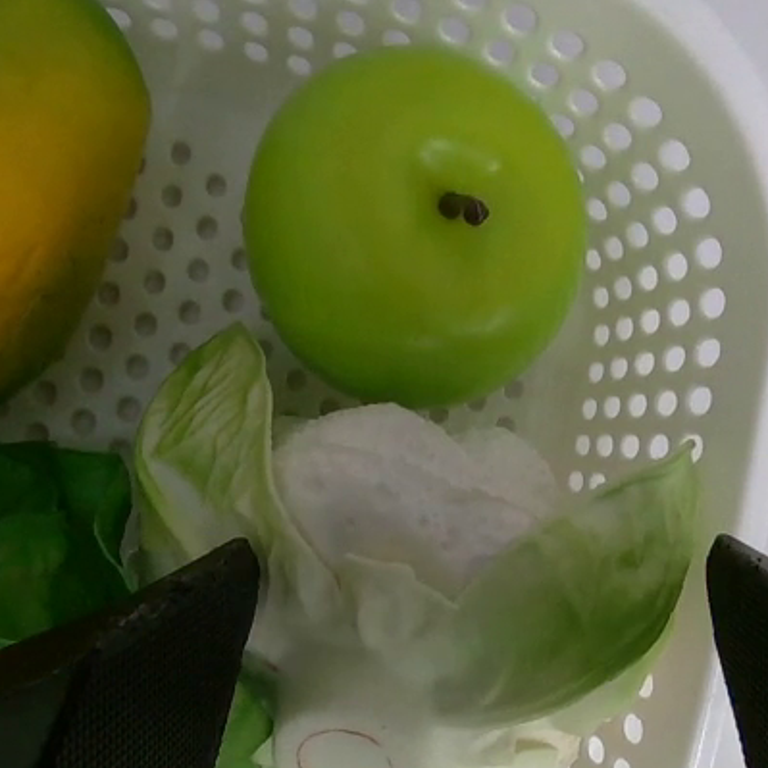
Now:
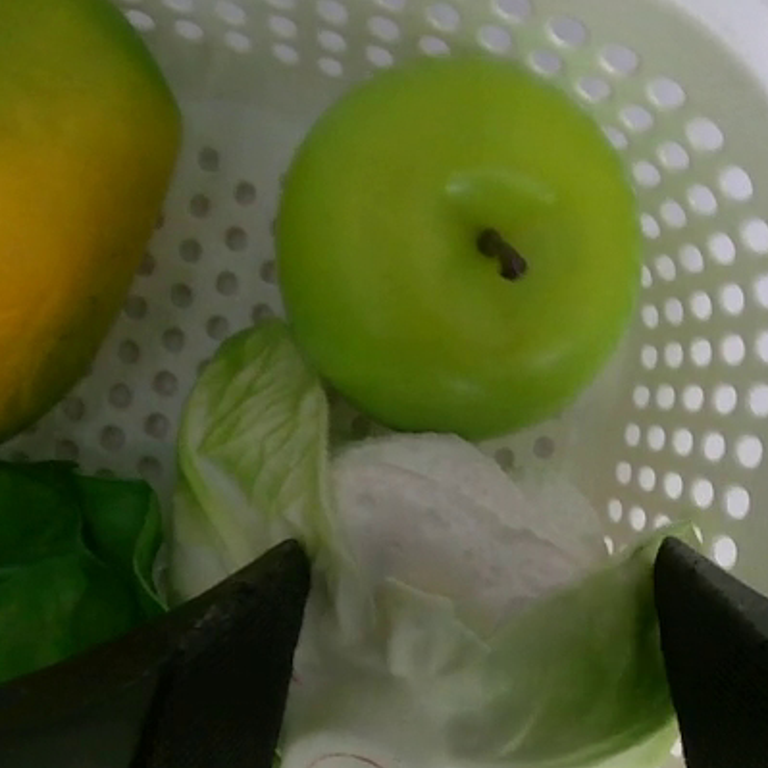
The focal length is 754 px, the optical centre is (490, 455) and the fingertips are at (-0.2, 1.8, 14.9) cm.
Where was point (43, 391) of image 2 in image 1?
[25, 356]
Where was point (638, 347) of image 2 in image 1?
[591, 327]
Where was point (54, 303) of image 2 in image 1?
[39, 260]
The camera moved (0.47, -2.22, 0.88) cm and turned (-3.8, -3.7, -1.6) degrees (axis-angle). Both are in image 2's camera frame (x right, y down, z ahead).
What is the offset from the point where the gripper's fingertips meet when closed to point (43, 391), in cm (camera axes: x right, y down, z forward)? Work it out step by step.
Match in image 1: (25, 356)
Lens distortion: small
With the camera's turn undone = (25, 356) rotated by (3.8, 3.7, 1.6) degrees = (88, 297)
Shift in y = 297 - 391 = -94 px
Pixels from centre = 297 - 455 = -158 px
Depth = (focal length · move down - pixels from centre · move ahead) / shift = (754 · (-2.22) - (-158) · 0.88) / (-94) = (-1673.88 - (-139.04)) / (-94) = -1534.84 / (-94) = 16.3 cm
Right of the camera = (x - centre x) · depth / focal length = (43 - 490) · 16.3 / 754 = -9.7 cm
Down from the camera = (y - centre y) · depth / focal length = (391 - 455) · 16.3 / 754 = -1.4 cm
Offset = (right, down, depth) - fingertips = (-9.7, -1.4, 16.3) - (-0.2, 1.8, 14.9) = (-9.5, -3.2, 1.4) cm
Would the fingertips close on that exact spot? no
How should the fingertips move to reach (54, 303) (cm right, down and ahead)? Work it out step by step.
Match in image 1: (39, 260)
Lens distortion: small
With the camera's turn undone = (39, 260) rotated by (3.8, 3.7, 1.6) degrees = (101, 202)
Shift in y = 202 - 303 = -101 px
Pixels from centre = 202 - 455 = -253 px
Depth = (focal length · move down - pixels from centre · move ahead) / shift = (754 · (-2.22) - (-253) · 0.88) / (-101) = (-1673.88 - (-222.64)) / (-101) = -1451.24 / (-101) = 14.4 cm
Right of the camera = (x - centre x) · depth / focal length = (54 - 490) · 14.4 / 754 = -8.3 cm
Down from the camera = (y - centre y) · depth / focal length = (303 - 455) · 14.4 / 754 = -2.9 cm
Offset = (right, down, depth) - fingertips = (-8.3, -2.9, 14.4) - (-0.2, 1.8, 14.9) = (-8.1, -4.7, -0.5) cm
Would the fingertips close on that exact spot? no
